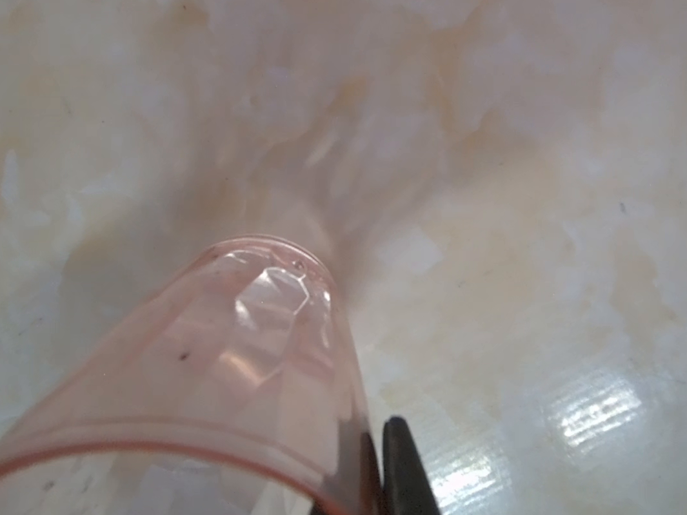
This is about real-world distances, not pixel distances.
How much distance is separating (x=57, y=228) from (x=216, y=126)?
68 mm

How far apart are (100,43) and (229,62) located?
45mm

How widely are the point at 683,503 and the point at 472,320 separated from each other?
8.8 centimetres

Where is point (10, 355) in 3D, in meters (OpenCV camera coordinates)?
(-0.121, 0.032, 0.173)

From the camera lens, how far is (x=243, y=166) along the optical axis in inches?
5.63

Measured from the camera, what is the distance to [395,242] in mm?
141

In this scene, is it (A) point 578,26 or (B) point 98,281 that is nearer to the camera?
(A) point 578,26

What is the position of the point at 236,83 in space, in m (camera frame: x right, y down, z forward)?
(-0.034, -0.053, 0.137)

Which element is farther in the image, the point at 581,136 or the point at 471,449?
the point at 471,449

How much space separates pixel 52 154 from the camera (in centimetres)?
15.3

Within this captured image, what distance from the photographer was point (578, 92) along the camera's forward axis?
0.398 ft

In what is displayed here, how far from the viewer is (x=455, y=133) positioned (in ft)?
0.426

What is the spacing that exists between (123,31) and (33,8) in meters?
0.033

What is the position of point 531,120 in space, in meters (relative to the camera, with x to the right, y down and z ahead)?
(0.058, -0.040, 0.125)

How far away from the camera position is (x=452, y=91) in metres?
0.127

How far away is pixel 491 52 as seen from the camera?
0.123 m

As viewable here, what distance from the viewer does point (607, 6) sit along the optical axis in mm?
114

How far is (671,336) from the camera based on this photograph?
5.25 inches

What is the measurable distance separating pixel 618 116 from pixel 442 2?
62 millimetres

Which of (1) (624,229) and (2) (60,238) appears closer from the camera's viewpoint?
(1) (624,229)

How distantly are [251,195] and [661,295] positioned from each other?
133 mm
